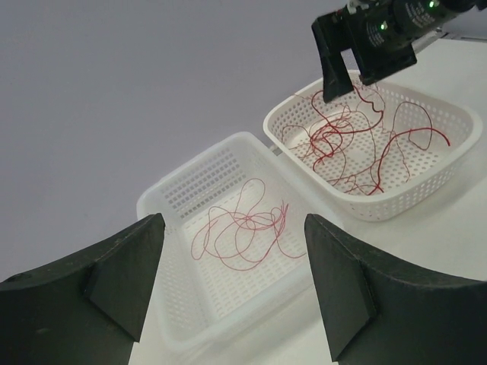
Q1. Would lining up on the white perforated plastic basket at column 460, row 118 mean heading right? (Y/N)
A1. Y.

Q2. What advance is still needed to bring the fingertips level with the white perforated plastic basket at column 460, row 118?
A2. 26.9 cm.

